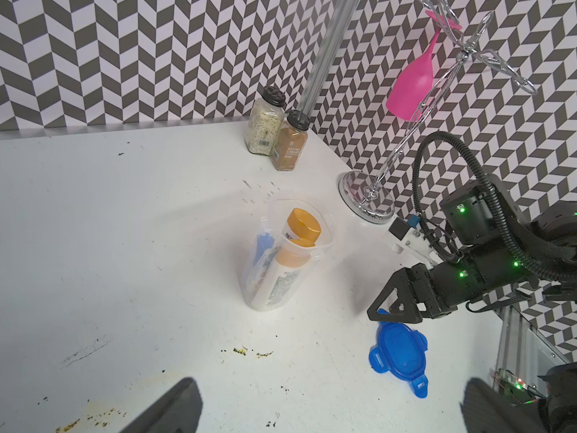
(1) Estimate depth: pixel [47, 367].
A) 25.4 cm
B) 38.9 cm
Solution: A
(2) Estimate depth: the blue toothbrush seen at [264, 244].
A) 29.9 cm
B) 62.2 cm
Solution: A
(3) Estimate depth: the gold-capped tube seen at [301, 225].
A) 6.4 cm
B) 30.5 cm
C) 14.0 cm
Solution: B
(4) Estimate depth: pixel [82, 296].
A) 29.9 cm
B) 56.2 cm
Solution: A
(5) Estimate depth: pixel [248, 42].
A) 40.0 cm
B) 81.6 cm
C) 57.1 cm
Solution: C
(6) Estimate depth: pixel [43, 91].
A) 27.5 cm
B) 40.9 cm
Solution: B
